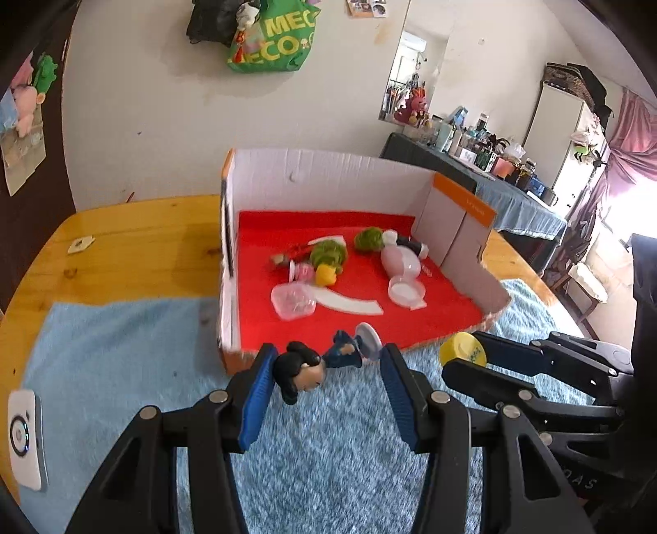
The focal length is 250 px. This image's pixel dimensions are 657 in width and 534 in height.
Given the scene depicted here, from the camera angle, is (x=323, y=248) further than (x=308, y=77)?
No

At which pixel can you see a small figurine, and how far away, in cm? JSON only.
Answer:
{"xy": [306, 370], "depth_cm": 10.2}

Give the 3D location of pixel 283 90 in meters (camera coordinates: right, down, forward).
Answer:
(-0.197, -0.842, 0.845)

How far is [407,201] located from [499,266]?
203 millimetres

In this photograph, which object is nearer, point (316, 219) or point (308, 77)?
point (316, 219)

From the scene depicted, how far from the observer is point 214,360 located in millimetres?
165

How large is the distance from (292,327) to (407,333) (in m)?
0.099

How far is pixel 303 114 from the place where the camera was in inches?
37.00

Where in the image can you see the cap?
[458, 347]

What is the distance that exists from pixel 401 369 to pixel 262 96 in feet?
3.866

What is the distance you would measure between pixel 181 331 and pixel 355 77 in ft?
3.997

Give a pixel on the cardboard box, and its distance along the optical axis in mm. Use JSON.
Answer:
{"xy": [329, 173], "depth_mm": 265}

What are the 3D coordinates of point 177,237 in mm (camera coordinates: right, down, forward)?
(-183, -57, 263)

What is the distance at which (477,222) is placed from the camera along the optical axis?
0.790 feet

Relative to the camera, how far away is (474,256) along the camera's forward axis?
0.252 metres

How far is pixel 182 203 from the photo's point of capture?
1.057 feet

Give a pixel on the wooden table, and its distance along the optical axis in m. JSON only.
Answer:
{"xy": [136, 251], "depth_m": 0.232}

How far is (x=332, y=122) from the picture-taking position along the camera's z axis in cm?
99.7

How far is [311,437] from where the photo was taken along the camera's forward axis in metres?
0.139

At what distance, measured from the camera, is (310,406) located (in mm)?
155
